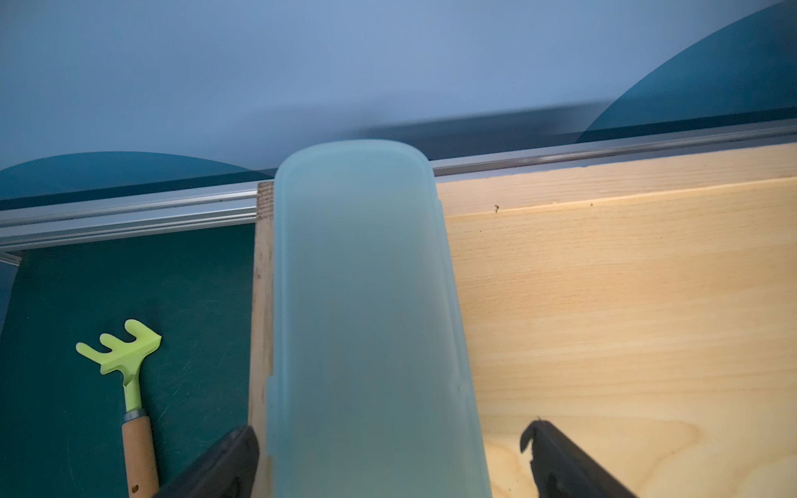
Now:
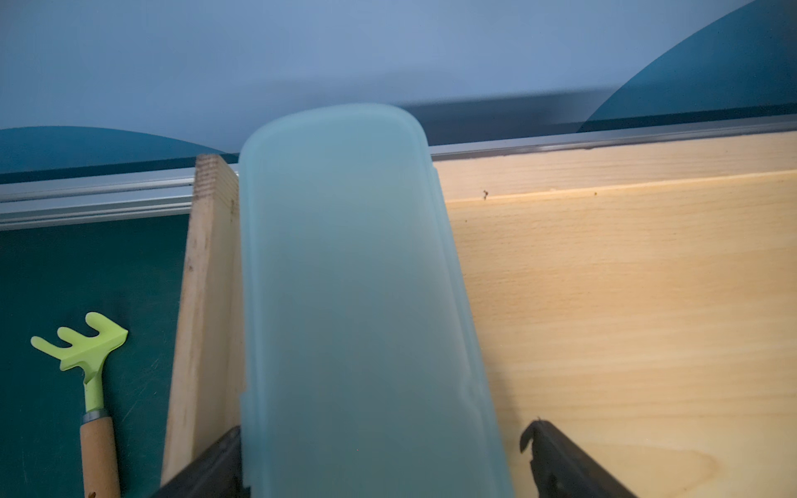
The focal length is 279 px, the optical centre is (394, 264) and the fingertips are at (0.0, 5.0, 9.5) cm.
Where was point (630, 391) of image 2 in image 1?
[625, 373]
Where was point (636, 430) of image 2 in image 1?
[631, 405]
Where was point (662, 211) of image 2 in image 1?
[649, 218]
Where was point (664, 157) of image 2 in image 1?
[651, 171]
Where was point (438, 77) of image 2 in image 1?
[443, 98]
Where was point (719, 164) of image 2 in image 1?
[699, 176]
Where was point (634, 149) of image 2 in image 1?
[624, 165]
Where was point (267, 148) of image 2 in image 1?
[296, 177]
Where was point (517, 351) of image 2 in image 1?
[527, 340]
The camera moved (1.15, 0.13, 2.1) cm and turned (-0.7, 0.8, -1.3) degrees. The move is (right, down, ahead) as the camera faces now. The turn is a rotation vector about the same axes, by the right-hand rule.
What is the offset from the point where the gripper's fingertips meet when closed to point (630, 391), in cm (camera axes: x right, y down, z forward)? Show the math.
Match in image 1: (625, 373)
Lens distortion: small
Corrected for the turn = (625, 373) rotated by (0.7, -0.8, 1.3) degrees = (615, 373)
Parallax in y = 373 - 391 = -18 px
Pixels from centre = 373 - 264 = 109 px
Depth = (focal length × move down - pixels from centre × move ahead) / parallax = (279 × 0.13 - 109 × 2.1) / (-18) = (36.27 - 228.9) / (-18) = -192.63 / (-18) = 10.7 cm
Right of the camera ≈ 9.1 cm
Down from the camera ≈ 4.6 cm
Offset = (right, down, depth) - fingertips = (9.1, 4.6, 10.7) - (0.0, 5.0, 9.5) = (9.1, -0.4, 1.2) cm
Between the fingers? no
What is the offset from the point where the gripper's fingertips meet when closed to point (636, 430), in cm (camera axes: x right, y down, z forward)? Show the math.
Match in image 1: (631, 405)
Lens distortion: small
Corrected for the turn = (631, 405) rotated by (0.7, -0.8, 1.3) degrees = (620, 404)
Parallax in y = 404 - 430 = -26 px
Pixels from centre = 404 - 264 = 140 px
Depth = (focal length × move down - pixels from centre × move ahead) / parallax = (279 × 0.13 - 140 × 2.1) / (-26) = (36.27 - 294) / (-26) = -257.73 / (-26) = 9.9 cm
Right of the camera ≈ 8.7 cm
Down from the camera ≈ 5.5 cm
Offset = (right, down, depth) - fingertips = (8.7, 5.5, 9.9) - (0.0, 5.0, 9.5) = (8.7, 0.5, 0.4) cm
Between the fingers? no
